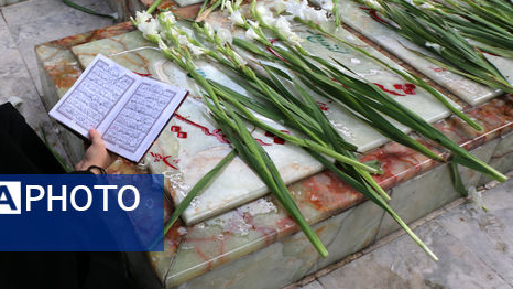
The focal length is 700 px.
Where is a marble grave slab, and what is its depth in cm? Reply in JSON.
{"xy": [210, 146], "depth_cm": 175.6}
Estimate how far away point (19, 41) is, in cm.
256.6
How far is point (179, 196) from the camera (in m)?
1.637
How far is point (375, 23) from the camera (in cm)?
219.6
